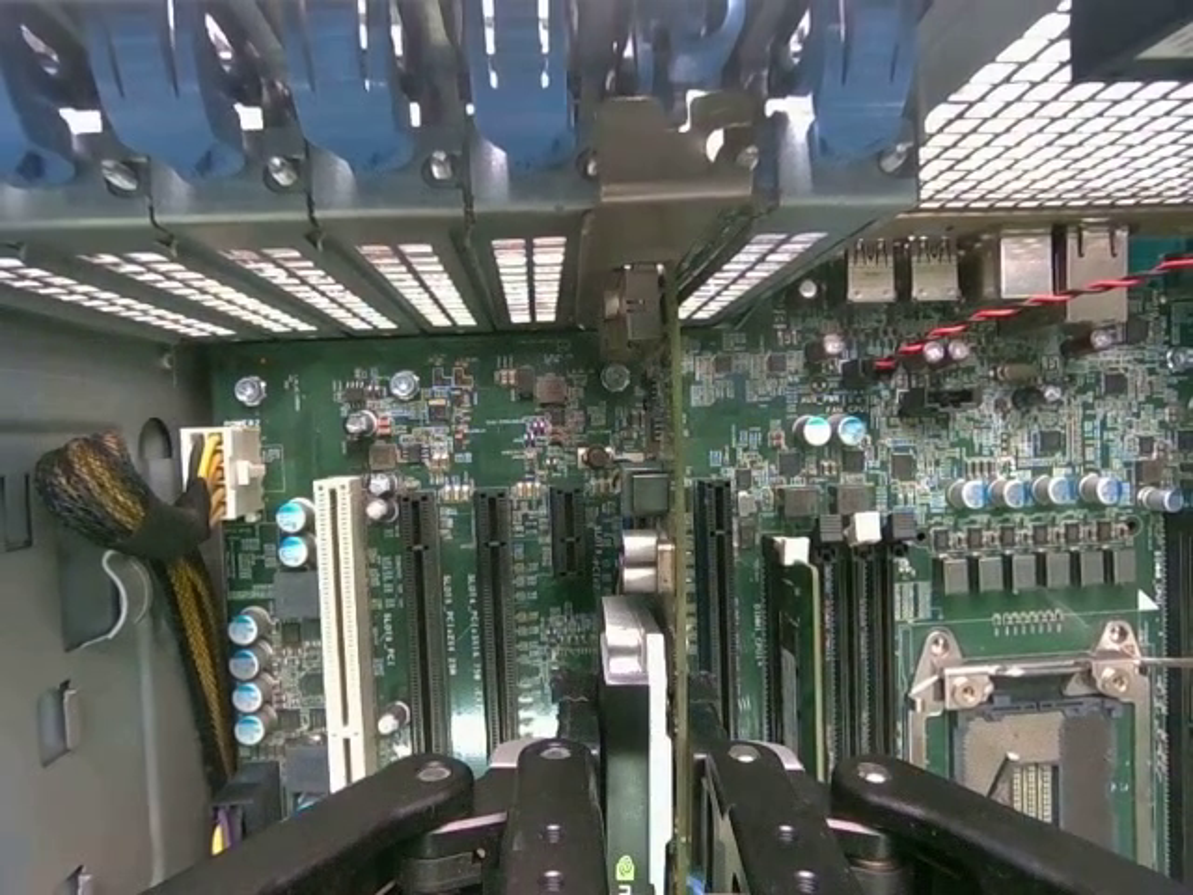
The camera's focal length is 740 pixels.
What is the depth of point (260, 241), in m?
0.104
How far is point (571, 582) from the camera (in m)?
0.208
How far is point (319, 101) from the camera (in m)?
0.082
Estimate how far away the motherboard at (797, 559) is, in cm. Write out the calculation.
Physical size ≈ 27.8 cm
Endpoints: (225, 538), (1171, 574)
Apparent size = √((1171 - 225)² + (574 - 538)²) = 947 px
Depth = focal length · physical size / apparent size = 740 · 27.8 / 947 = 21.7 cm
